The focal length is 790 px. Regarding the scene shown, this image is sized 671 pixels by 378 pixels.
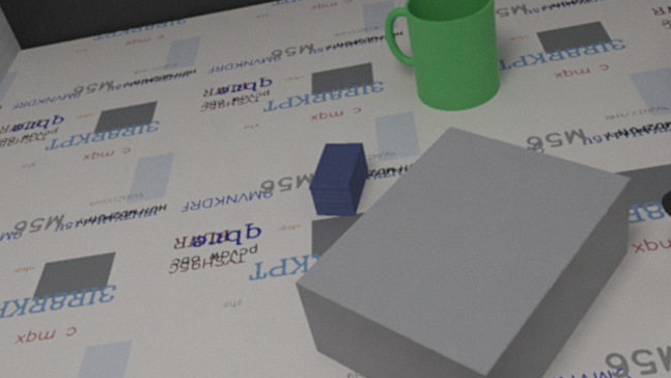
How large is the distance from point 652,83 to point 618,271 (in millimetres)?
270

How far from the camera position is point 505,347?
50.3cm

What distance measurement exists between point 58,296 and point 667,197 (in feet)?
1.760

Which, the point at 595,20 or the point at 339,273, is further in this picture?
the point at 595,20

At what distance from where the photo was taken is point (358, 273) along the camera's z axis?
576 mm

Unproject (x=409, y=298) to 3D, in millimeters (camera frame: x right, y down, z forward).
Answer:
(51, 76, 549)

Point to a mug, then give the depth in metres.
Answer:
(450, 47), 0.798 metres

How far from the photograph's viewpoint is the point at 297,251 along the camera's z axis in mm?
726

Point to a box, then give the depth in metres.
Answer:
(339, 180), 0.734 metres

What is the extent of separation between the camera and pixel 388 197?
24.97 inches

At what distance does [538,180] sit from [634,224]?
0.116 metres

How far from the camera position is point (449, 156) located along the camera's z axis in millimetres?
660

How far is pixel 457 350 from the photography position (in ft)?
1.666

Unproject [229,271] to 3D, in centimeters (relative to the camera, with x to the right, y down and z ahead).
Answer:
(-9.7, 7.5, 72.3)

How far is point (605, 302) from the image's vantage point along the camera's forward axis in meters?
0.617

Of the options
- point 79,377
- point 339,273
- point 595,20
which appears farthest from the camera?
point 595,20

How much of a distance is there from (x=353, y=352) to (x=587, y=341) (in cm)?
17.4

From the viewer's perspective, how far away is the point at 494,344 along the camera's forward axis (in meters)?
0.506
